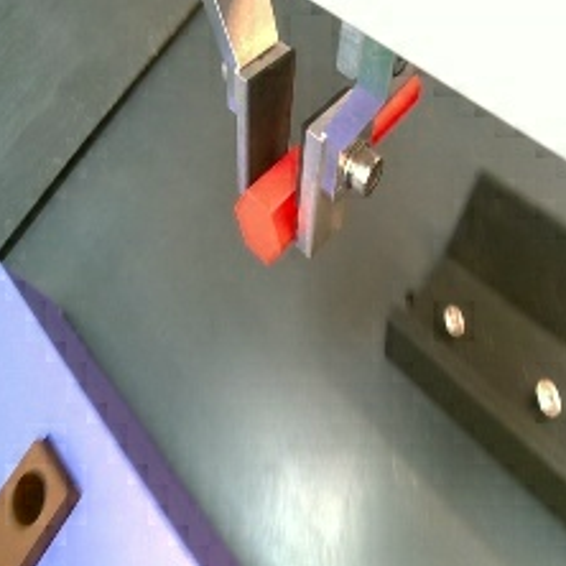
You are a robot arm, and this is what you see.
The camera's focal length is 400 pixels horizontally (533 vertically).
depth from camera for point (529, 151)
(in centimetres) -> Around 25.7 centimetres.
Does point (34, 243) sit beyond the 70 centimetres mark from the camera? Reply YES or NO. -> NO
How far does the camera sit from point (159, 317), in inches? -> The depth is 10.6 inches.
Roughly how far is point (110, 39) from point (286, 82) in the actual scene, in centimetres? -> ~25.5 centimetres
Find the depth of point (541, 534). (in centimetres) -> 19.4 centimetres from the camera.
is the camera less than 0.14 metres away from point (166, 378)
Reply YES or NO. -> NO
